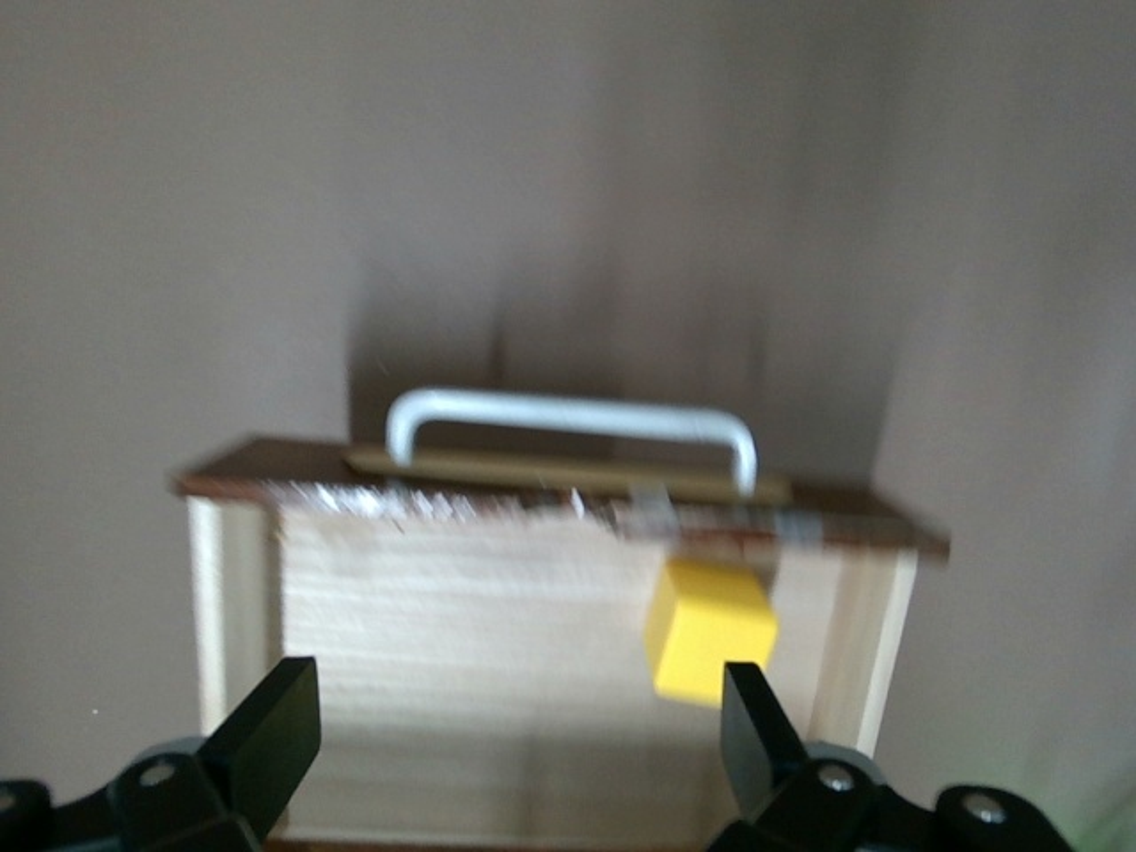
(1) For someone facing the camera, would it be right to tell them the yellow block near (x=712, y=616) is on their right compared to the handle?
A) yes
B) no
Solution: B)
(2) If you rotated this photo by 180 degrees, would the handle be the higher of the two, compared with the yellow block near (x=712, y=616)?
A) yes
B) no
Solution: B)
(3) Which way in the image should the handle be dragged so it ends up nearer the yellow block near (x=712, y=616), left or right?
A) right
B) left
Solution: A)
